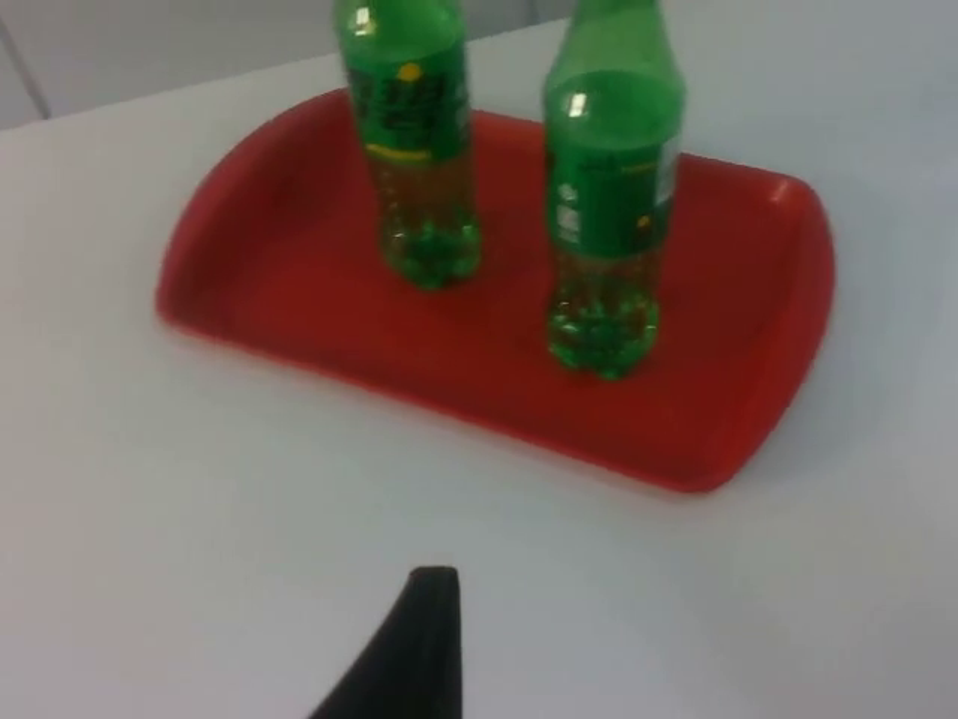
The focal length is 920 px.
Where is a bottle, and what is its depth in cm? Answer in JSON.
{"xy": [614, 86], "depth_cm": 37.4}
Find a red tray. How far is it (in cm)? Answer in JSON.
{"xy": [274, 270], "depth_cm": 57.2}
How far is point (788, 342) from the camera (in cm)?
49.5
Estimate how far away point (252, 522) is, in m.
0.457
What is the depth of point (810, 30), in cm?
73.1
